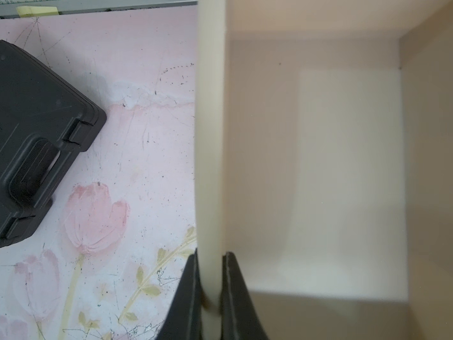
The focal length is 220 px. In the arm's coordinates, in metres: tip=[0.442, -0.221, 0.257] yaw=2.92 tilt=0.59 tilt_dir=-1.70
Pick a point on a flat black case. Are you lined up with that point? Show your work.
Flat black case: pixel (7, 145)
Spot straight below the gripper: (210, 267)
Gap right in the picture ≈ -0.297 m
Gap up in the picture ≈ 0.077 m
Picture right, in the arm's axes = (cos(yaw), sin(yaw)) = (cos(2.92), sin(2.92)) = (-0.976, 0.220)
Picture up, in the arm's axes = (-sin(yaw), cos(yaw)) = (-0.220, -0.976)
Move = gap right * picture right + gap up * picture up = -0.297 * (-0.976, 0.220) + 0.077 * (-0.220, -0.976) = (0.273, -0.140) m
Target = tip + move = (0.442, -0.221) + (0.273, -0.140) = (0.715, -0.361) m
Distance to move = sqrt(0.273^2 + (-0.140)^2) = 0.307 m
Lined up (within 0.02 m)? 0.307 >= 0.02, so no
